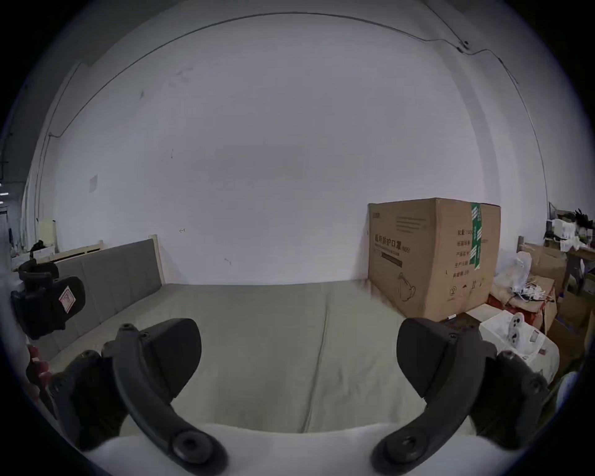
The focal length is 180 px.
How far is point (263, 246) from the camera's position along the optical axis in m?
1.074

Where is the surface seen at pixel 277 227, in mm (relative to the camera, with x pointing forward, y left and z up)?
(1060, 118, 63)

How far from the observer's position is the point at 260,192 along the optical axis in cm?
102.9

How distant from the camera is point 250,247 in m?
1.072

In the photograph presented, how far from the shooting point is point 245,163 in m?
1.000

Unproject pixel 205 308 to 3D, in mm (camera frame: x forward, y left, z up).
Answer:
(768, 462, -354)

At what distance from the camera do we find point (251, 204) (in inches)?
40.85

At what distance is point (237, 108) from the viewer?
93.7 cm

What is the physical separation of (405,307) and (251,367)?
652 mm

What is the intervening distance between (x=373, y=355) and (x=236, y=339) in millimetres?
475

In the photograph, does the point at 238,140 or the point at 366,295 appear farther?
the point at 238,140

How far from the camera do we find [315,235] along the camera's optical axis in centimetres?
107.2

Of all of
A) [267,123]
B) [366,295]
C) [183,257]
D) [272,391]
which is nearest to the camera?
[272,391]

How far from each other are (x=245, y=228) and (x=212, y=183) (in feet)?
1.223

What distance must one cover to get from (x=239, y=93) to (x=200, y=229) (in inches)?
39.06

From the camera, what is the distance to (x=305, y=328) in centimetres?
62.9

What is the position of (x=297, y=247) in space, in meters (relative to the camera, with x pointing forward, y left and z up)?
(1.079, -0.002, -0.056)

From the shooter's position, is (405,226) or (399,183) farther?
(399,183)

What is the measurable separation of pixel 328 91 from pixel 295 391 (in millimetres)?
1535

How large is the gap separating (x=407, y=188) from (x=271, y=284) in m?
1.122

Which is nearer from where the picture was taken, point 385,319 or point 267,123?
point 385,319

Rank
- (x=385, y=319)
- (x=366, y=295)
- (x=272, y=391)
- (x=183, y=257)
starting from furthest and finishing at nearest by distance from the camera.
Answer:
(x=183, y=257)
(x=366, y=295)
(x=385, y=319)
(x=272, y=391)

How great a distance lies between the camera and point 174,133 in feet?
3.097
